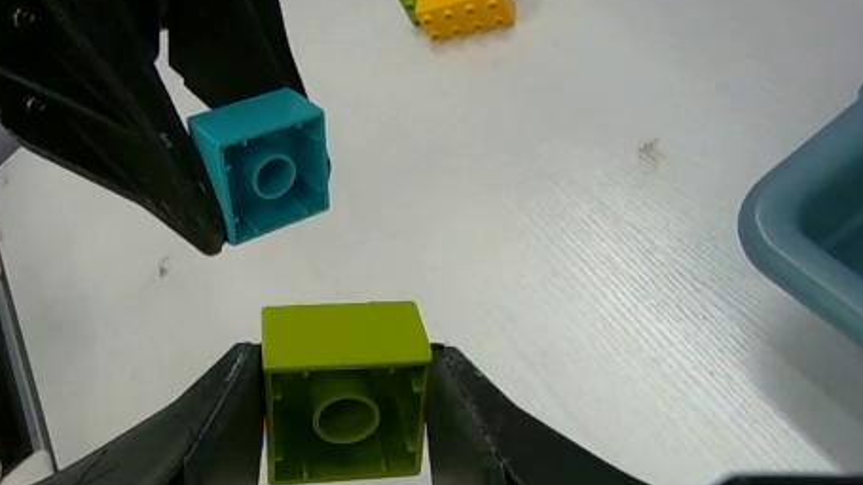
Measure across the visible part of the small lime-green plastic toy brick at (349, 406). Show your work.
Actual size ~ 3.5 cm
Opposite edges: (345, 305), (352, 478)
Size in pixels = sqrt((352 - 345)**2 + (478 - 305)**2) = 173 px
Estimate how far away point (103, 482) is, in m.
0.080
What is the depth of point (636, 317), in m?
0.391
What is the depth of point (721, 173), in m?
0.406
